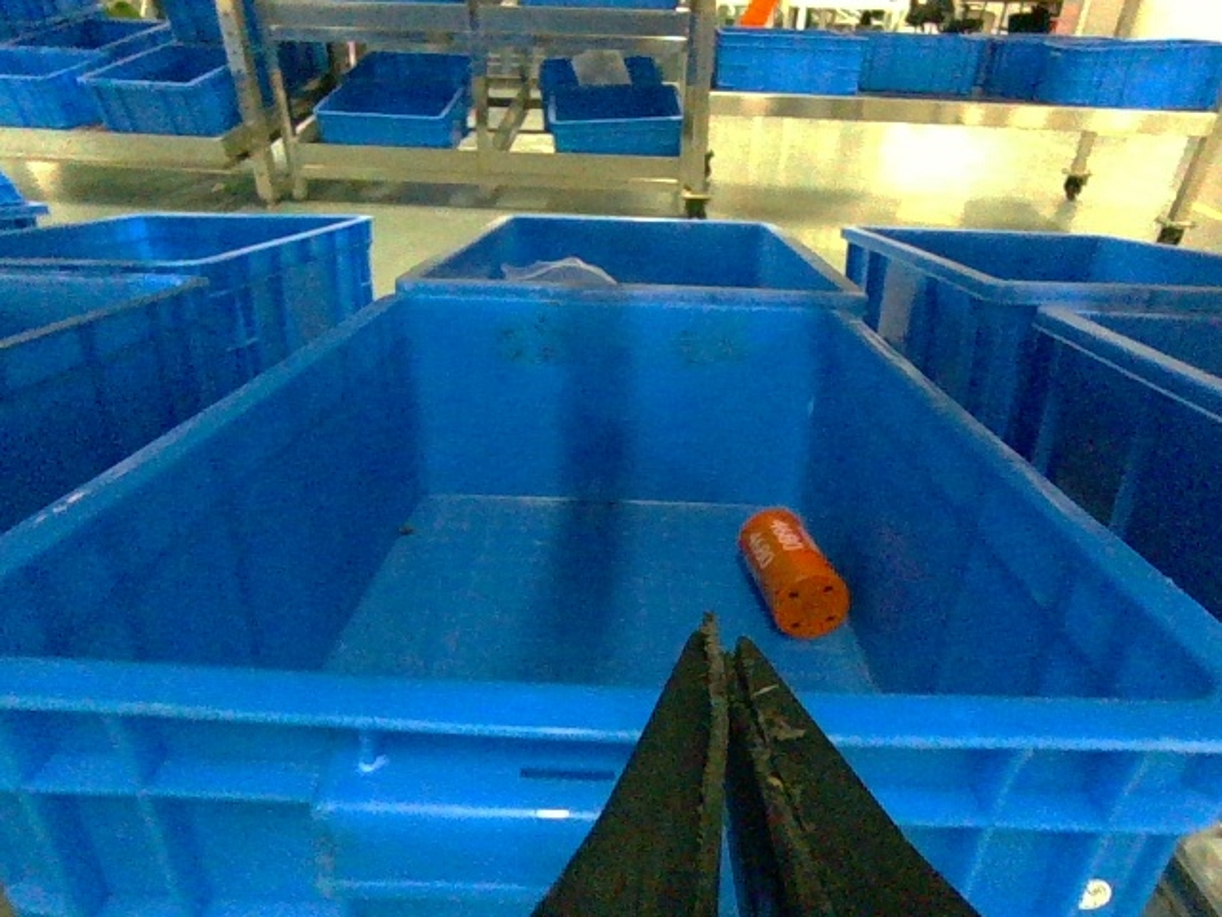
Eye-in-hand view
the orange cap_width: 4.3 centimeters
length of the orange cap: 8.4 centimeters
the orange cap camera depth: 43.4 centimeters
